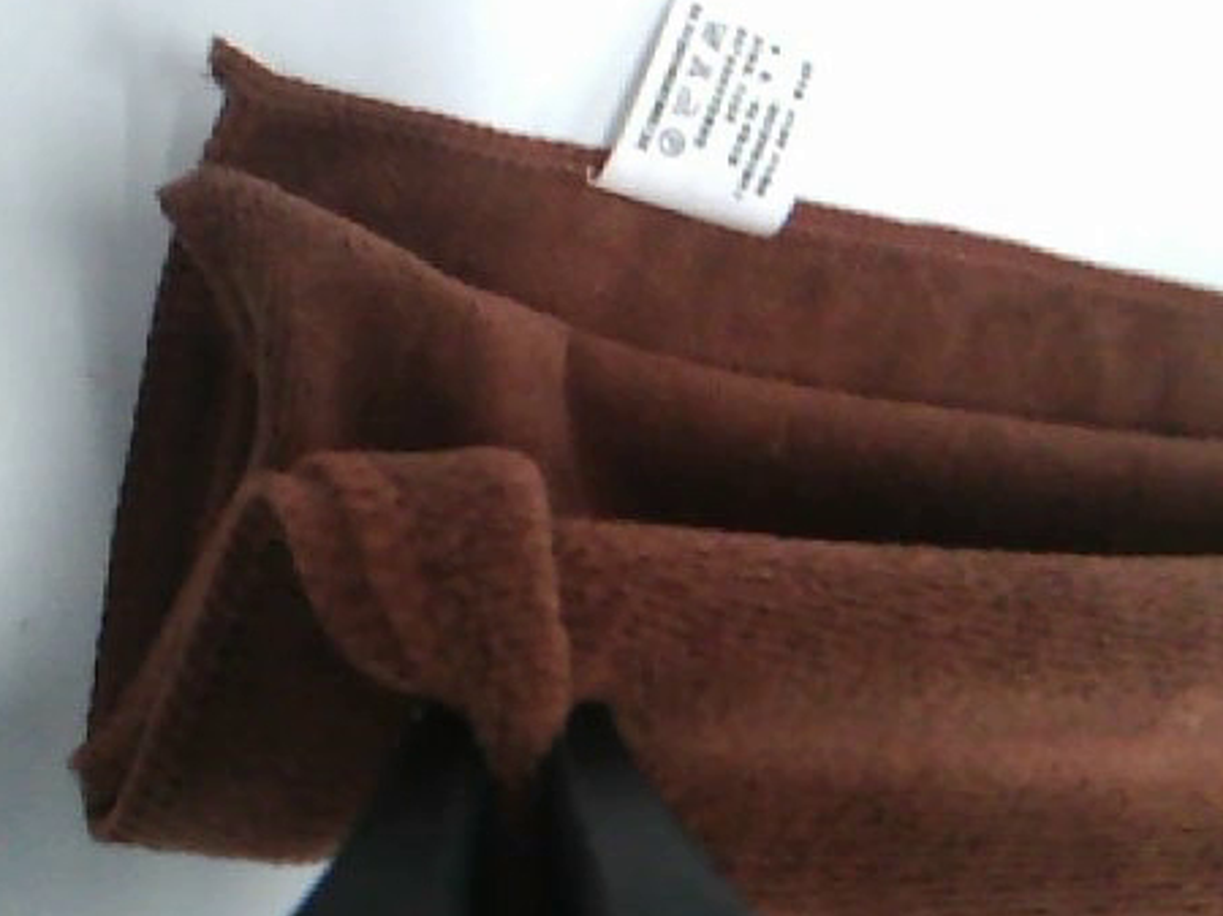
Q1. Does the white tag measure less than 0.06 metres from side to side?
A: No
B: Yes
A1. B

Q2. How far is the white tag from where the picture was taken?
A: 0.19 metres
B: 0.58 metres
C: 0.11 metres
D: 0.34 metres
A2. A

